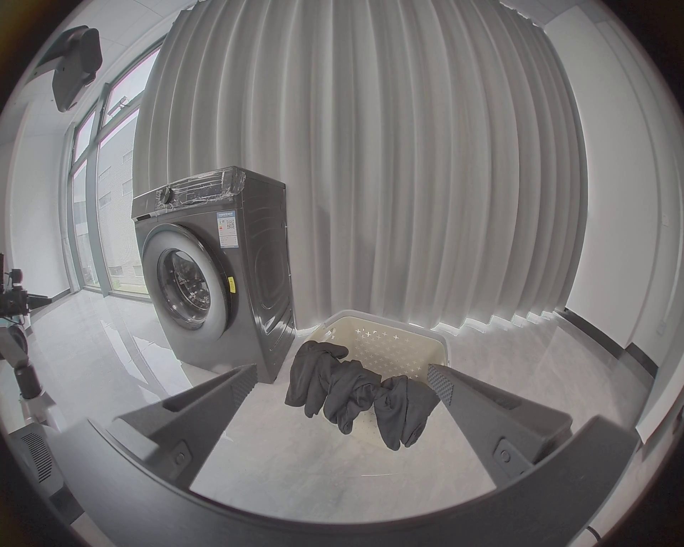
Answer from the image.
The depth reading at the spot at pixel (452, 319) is 42 inches.
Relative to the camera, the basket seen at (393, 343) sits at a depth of 24 inches.
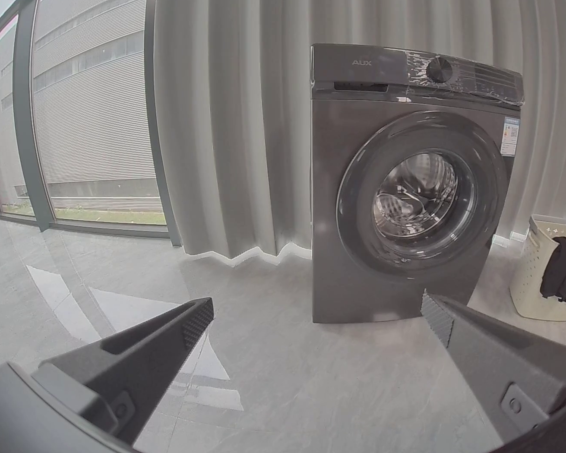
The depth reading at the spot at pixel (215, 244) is 46 inches.
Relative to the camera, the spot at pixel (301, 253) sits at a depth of 46 inches.
